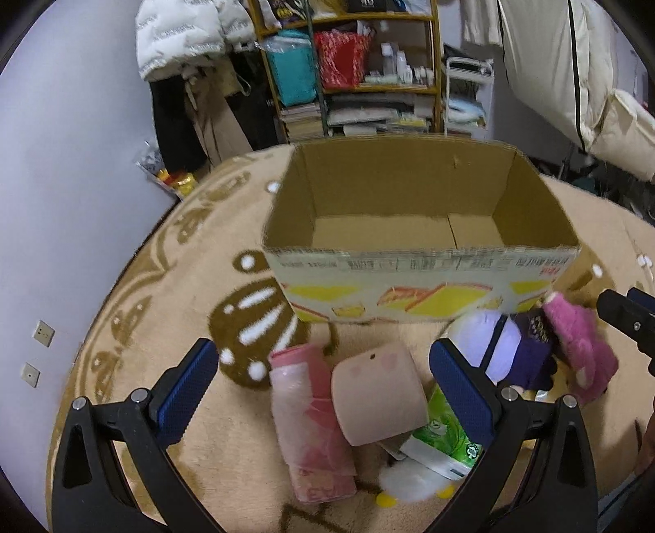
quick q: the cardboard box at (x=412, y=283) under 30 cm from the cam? yes
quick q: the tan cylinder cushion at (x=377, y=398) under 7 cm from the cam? no
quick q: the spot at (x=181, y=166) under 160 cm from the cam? yes
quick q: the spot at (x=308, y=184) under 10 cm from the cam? no
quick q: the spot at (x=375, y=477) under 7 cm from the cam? no
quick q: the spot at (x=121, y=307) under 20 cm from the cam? no
